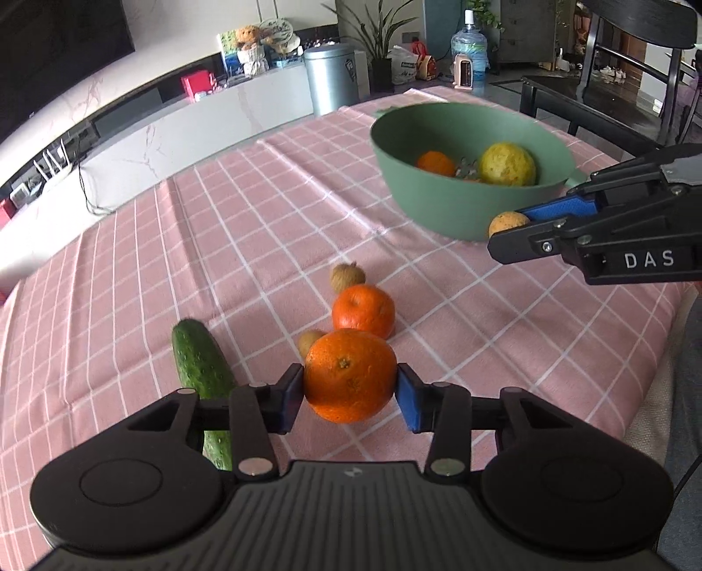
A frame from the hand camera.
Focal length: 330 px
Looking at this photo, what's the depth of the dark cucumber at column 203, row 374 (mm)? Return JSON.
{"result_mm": 190}
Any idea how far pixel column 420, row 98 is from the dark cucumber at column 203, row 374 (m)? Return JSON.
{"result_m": 0.620}
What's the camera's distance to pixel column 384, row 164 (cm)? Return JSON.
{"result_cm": 25.3}
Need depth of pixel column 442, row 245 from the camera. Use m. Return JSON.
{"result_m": 0.286}
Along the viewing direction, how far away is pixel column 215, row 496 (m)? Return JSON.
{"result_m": 0.048}
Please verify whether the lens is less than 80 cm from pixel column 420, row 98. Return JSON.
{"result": true}
